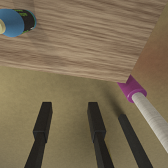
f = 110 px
left or right from the fingertips to the bottle: left
Gripper-view vertical move to the bottle: up
jaw tips to the bottle forward along the approach axis (millimetres): 182
